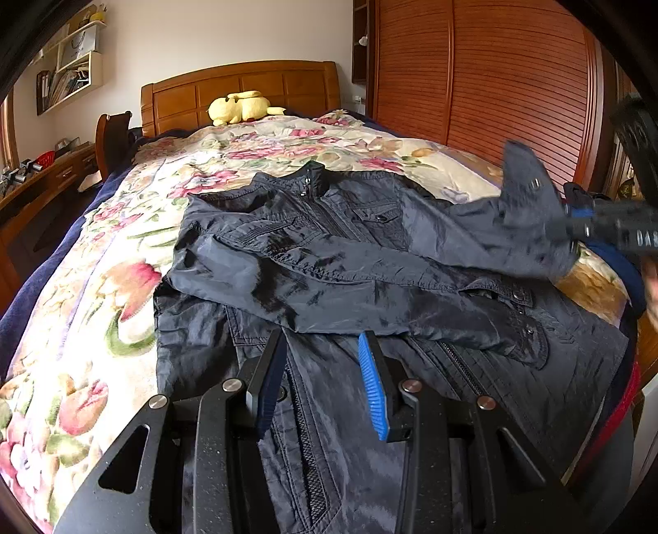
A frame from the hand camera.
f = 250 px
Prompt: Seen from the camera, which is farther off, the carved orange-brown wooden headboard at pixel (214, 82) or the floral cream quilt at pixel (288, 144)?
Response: The carved orange-brown wooden headboard is farther.

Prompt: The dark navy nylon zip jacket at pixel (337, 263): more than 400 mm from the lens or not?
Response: nope

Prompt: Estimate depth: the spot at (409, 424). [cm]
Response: Close to 6 cm.

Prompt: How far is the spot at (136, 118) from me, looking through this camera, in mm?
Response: I'd say 1136 mm.

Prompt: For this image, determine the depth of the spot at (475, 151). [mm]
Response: 829 mm or so.

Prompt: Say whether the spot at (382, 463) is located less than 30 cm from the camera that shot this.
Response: yep

